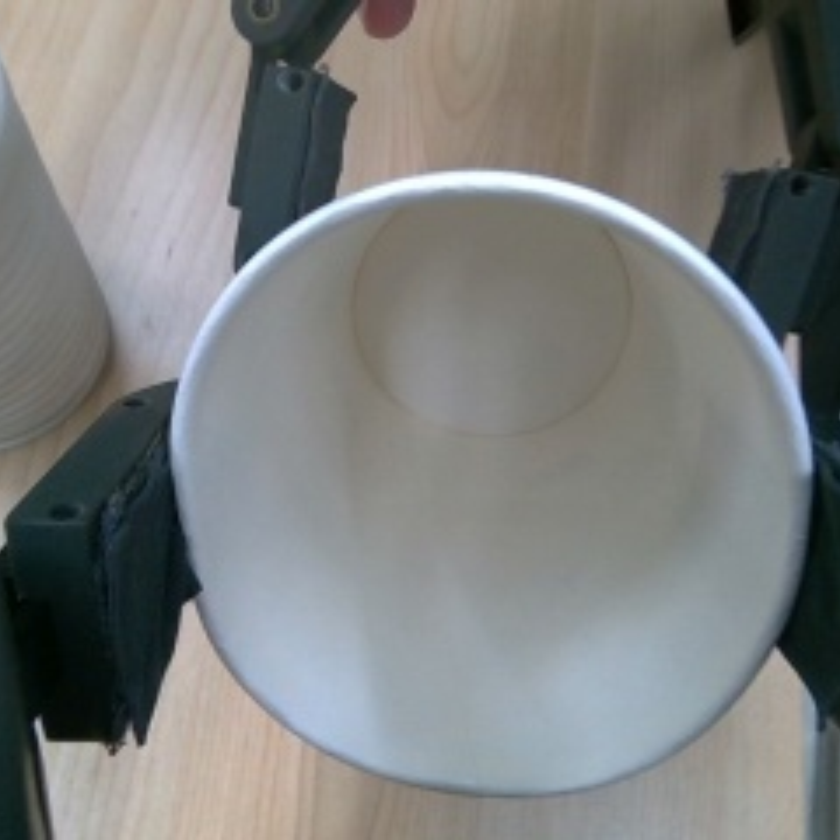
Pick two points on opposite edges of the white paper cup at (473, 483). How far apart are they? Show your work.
True span ≈ 6.9 cm
Edges: (180, 483), (806, 483)
Span in the image = 806 - 180 = 626 px
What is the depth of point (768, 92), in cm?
28.5
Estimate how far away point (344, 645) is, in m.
0.102
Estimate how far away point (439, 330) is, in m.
0.152
